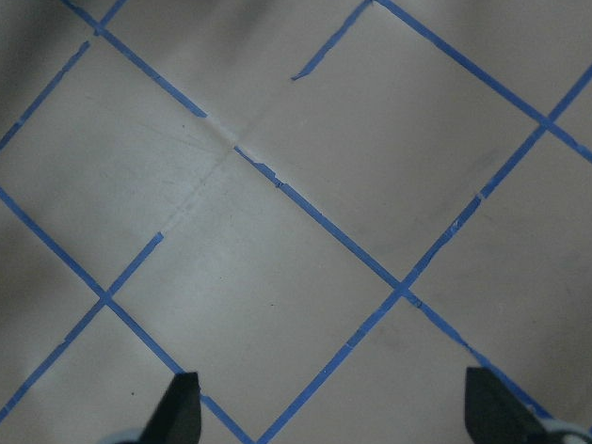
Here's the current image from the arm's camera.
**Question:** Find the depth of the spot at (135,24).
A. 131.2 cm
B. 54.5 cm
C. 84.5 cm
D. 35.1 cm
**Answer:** B. 54.5 cm

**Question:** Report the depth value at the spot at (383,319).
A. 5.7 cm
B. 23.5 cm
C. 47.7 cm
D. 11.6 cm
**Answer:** C. 47.7 cm

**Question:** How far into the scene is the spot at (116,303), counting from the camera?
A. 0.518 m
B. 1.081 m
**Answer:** A. 0.518 m

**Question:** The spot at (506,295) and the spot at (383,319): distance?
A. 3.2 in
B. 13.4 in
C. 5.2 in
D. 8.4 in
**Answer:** C. 5.2 in

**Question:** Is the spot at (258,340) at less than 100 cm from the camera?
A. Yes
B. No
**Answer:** A. Yes

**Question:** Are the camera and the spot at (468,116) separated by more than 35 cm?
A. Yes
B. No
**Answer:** A. Yes

